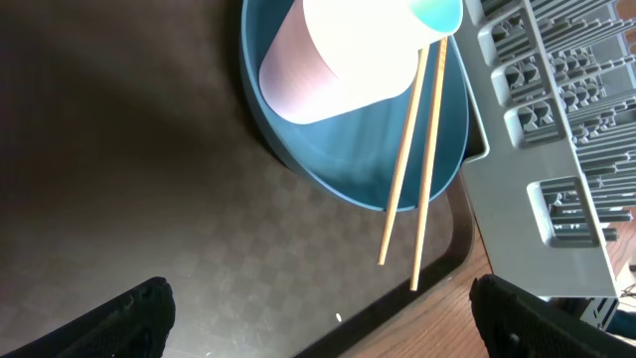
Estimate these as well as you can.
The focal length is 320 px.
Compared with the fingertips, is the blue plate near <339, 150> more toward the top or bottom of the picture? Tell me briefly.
The blue plate near <339, 150> is closer to the top edge than the fingertips.
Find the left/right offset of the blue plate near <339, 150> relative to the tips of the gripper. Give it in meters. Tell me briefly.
Around 0.015m right.
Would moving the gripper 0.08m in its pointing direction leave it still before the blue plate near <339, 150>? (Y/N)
Y
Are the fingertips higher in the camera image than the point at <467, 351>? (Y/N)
Y.
